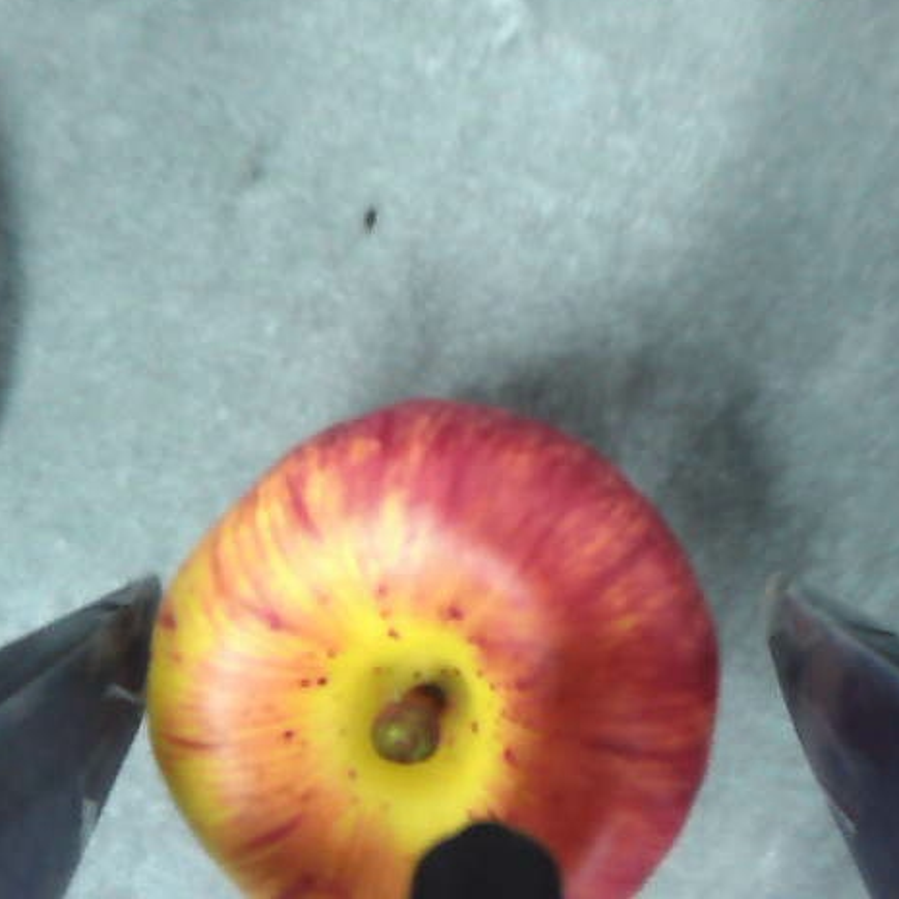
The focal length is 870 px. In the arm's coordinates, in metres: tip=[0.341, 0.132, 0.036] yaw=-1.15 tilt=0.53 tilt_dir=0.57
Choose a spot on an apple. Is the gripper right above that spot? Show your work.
Apple: pixel (428, 648)
Spot straight below the gripper: (470, 600)
Offset right in the image ≈ -0.003 m
Offset up in the image ≈ -0.003 m
Image right, in the arm's axes = (cos(yaw), sin(yaw)) = (cos(-1.15), sin(-1.15)) = (0.408, -0.913)
Image up, in the arm's axes = (-sin(yaw), cos(yaw)) = (0.913, 0.408)
Move = offset right * image right + offset up * image up = -0.003 * (0.408, -0.913) + (-0.003) * (0.913, 0.408) = (-0.004, 0.002) m
New position = tip + move = (0.341, 0.132) + (-0.004, 0.002) = (0.337, 0.134) m
Distance to move = sqrt((-0.004)^2 + 0.002^2) = 0.004 m
Lined up (within 0.02 m)? 0.004 < 0.02, so yes
